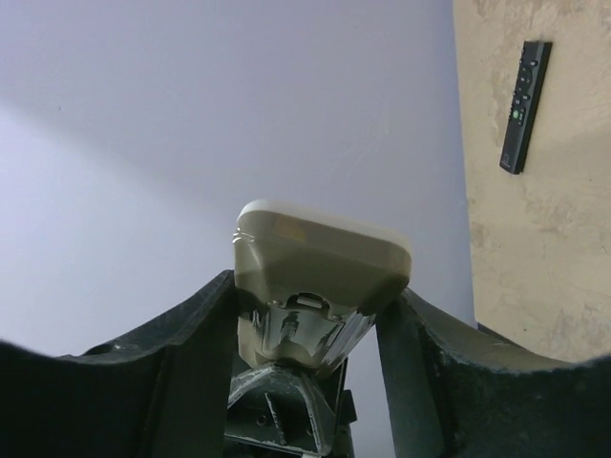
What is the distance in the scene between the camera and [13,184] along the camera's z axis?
65.1 cm

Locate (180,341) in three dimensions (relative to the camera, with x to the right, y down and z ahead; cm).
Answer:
(-2.8, 2.3, 8.0)

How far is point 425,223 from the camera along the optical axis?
2.183 ft

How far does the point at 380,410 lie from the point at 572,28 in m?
0.625

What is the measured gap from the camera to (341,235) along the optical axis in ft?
0.311

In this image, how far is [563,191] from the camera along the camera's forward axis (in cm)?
40.1

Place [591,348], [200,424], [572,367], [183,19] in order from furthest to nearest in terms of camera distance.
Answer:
[183,19] > [591,348] > [200,424] > [572,367]

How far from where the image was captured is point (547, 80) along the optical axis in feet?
1.352

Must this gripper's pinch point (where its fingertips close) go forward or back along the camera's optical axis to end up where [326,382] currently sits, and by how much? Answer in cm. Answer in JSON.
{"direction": "forward", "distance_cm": 6.6}

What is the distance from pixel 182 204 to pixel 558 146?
1.831 ft

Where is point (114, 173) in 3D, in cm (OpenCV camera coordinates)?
(-34.8, -10.8, 65.3)

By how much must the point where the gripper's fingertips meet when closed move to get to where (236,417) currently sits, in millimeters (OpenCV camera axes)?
(-43, 87, 65)

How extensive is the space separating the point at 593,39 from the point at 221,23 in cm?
55.3

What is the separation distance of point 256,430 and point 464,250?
55.3cm

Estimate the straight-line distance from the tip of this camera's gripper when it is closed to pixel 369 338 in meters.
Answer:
0.560

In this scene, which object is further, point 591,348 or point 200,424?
point 591,348

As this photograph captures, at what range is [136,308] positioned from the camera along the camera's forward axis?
66.0 centimetres

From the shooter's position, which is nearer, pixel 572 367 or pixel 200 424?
pixel 572 367

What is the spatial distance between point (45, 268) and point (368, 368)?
60.2 cm

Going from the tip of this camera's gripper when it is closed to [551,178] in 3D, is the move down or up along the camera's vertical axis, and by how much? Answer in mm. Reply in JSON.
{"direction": "up", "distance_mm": 81}

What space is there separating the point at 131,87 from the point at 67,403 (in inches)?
28.47

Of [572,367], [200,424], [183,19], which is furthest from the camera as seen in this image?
[183,19]

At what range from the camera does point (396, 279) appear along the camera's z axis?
0.320 feet

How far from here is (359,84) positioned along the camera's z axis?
2.162ft

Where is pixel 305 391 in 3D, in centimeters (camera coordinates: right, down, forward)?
(-0.3, 6.7, 16.1)

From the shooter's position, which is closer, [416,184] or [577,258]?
[577,258]

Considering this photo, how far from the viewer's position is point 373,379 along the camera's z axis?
676mm
